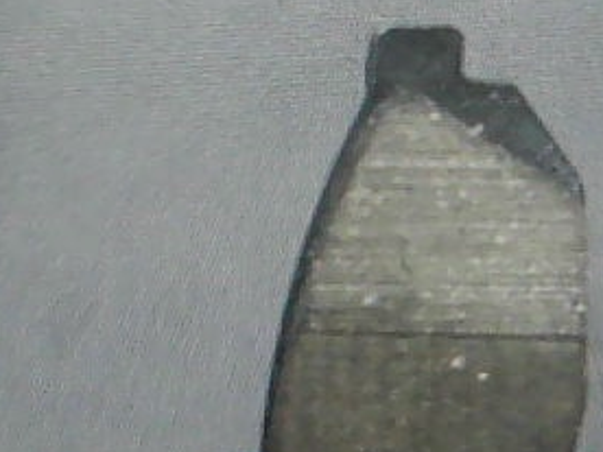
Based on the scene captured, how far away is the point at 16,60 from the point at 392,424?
0.29 meters

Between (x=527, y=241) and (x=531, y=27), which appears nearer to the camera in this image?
(x=527, y=241)

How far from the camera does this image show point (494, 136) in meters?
0.12

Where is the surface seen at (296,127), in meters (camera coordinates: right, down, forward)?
(-0.001, -0.031, 0.346)

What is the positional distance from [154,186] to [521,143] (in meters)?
0.23

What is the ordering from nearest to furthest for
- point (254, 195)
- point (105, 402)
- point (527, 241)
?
point (527, 241) → point (105, 402) → point (254, 195)

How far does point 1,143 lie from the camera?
35.3 centimetres

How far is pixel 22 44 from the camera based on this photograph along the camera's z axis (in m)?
0.37

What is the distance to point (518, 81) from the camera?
347 millimetres

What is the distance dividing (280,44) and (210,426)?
0.442 feet

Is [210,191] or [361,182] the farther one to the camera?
[210,191]

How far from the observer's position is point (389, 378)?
113 millimetres

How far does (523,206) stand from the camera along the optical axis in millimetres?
115

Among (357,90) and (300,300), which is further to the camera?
(357,90)

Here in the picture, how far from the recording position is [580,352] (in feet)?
0.37

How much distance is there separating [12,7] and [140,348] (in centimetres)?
14.0

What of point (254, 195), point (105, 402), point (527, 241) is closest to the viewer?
point (527, 241)

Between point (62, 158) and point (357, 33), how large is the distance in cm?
10.3

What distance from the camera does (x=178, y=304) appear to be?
317 mm

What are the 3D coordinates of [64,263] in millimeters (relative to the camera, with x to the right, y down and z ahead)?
(-69, 11, 328)

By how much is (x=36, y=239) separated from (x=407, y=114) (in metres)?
0.23

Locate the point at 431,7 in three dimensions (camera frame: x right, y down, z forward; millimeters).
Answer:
(44, -74, 367)

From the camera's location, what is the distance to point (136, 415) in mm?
301
